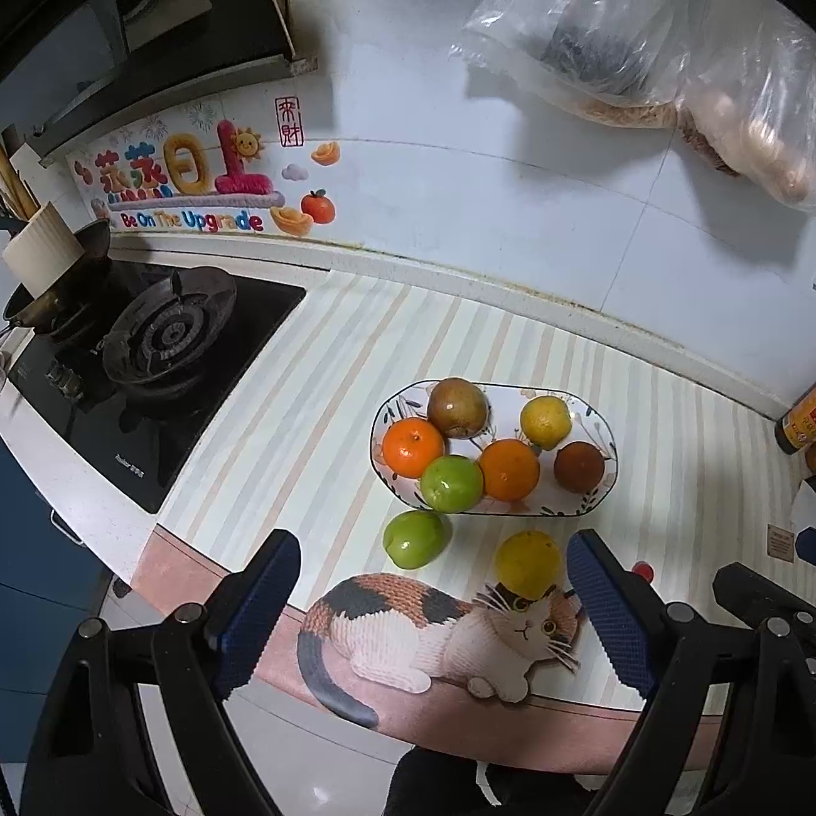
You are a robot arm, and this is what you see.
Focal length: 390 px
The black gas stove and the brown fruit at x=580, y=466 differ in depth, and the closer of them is the brown fruit.
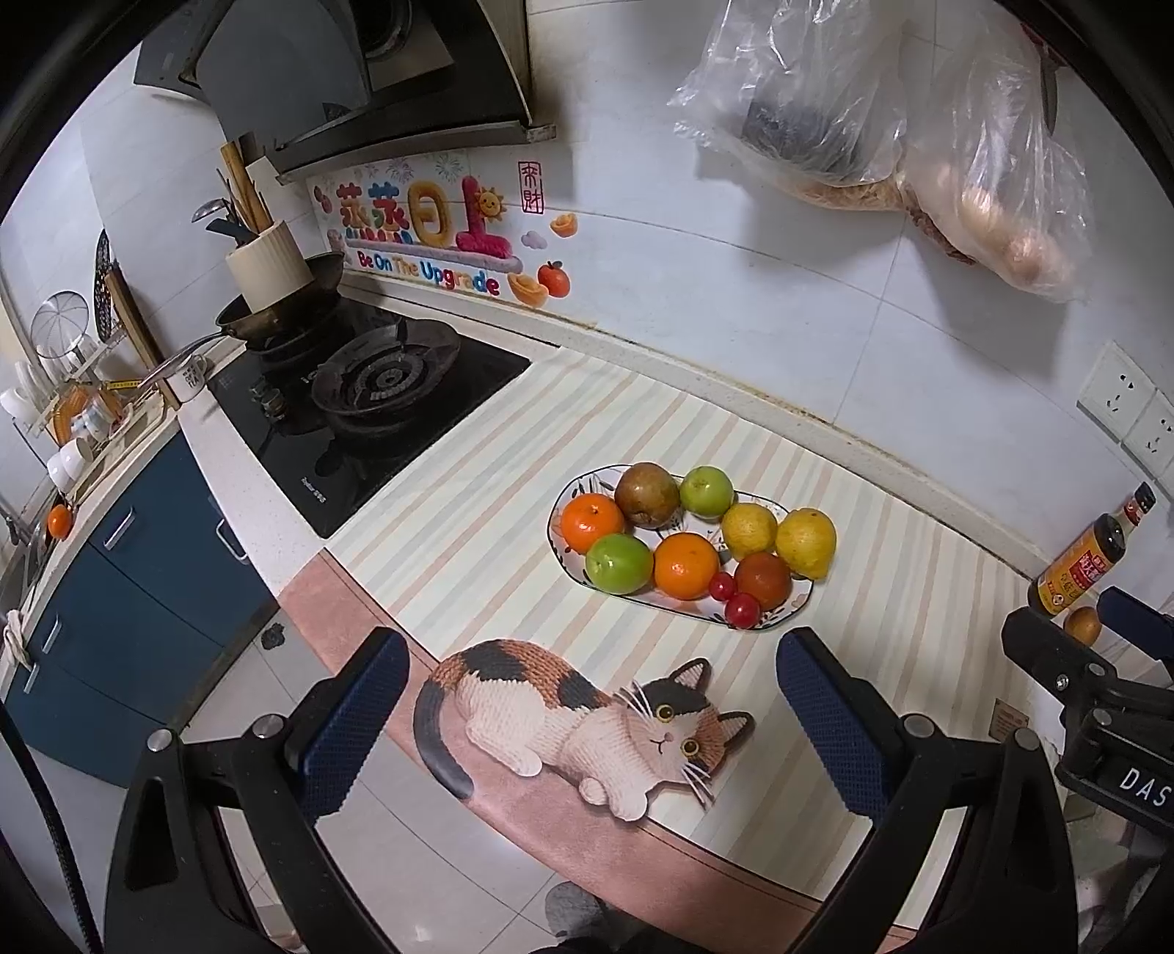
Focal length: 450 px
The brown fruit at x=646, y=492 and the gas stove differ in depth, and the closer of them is the brown fruit.
